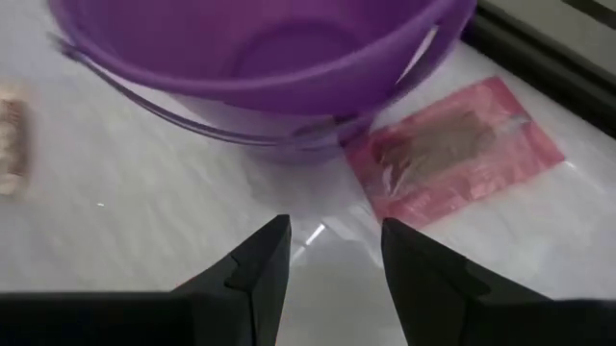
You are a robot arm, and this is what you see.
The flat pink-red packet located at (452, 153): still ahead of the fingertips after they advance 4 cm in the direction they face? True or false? true
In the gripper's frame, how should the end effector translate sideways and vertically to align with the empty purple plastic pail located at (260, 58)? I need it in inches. left: 1.7 in, up: 2.2 in
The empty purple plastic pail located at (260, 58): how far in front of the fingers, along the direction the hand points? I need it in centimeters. 13.1 cm
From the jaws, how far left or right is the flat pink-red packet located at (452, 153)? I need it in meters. right: 0.074 m
